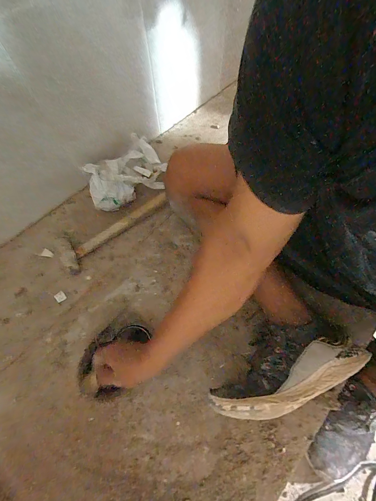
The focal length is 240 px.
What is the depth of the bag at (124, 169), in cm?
56.4
